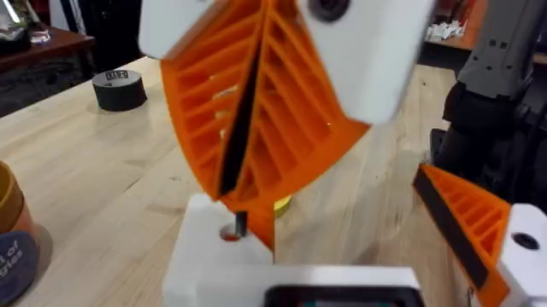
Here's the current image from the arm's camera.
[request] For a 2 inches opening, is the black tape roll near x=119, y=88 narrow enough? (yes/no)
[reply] No
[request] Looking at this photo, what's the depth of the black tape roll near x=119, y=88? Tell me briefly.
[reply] Roughly 21.8 inches from the viewpoint.
